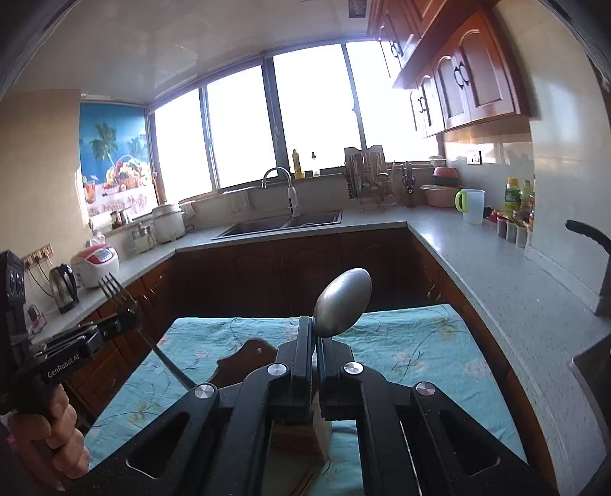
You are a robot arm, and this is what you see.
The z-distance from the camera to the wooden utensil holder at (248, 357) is 23.3cm.
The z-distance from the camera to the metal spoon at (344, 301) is 10.0cm.
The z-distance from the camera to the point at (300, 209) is 153.3cm.
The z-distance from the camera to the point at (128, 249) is 132.0cm.
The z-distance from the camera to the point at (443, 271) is 61.1cm.
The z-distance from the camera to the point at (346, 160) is 135.8cm.
